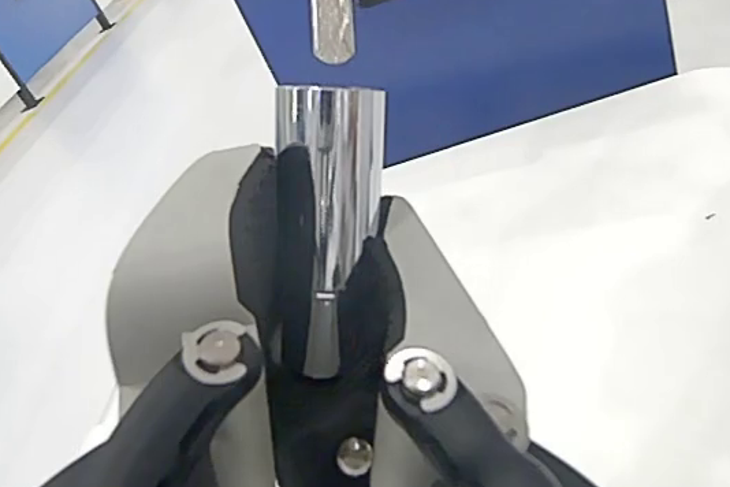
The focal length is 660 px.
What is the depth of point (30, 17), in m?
4.657
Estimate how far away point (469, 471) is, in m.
0.077
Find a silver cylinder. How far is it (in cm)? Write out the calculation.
Location: (328, 127)
Opposite edges: (330, 88), (330, 375)
Span in the image = 375 - 88 = 287 px
True span: about 5.0 cm
Depth = focal length * true span / span in the image = 660 * 5.0 / 287 = 11.5 cm
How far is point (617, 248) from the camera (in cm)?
47.1
